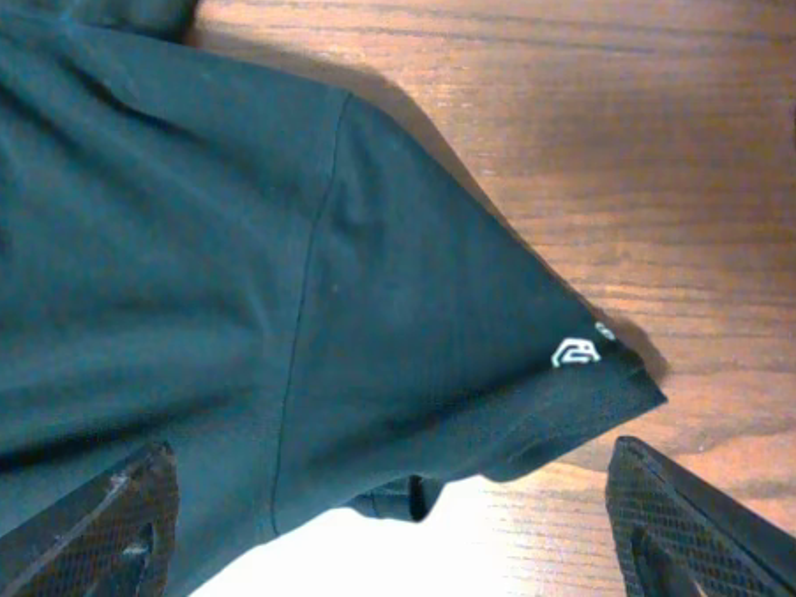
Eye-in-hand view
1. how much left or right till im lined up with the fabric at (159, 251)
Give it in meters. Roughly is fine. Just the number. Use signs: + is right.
-0.11
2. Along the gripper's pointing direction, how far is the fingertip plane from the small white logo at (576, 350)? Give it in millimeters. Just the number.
128
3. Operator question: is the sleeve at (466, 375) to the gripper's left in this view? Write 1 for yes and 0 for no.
0
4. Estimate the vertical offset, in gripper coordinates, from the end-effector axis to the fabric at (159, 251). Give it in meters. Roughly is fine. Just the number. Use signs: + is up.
-0.03
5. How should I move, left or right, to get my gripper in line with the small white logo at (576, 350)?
right
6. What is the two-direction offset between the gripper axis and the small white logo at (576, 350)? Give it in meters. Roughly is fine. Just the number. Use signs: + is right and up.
(0.08, -0.05)
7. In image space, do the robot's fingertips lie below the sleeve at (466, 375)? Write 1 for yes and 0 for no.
1
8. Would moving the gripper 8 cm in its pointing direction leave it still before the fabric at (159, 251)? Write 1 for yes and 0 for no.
1
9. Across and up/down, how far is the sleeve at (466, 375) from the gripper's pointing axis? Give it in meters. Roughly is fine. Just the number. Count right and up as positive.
(0.03, -0.07)
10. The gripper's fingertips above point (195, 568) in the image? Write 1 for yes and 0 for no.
1
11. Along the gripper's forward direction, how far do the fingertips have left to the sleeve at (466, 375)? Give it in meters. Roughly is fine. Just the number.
0.13
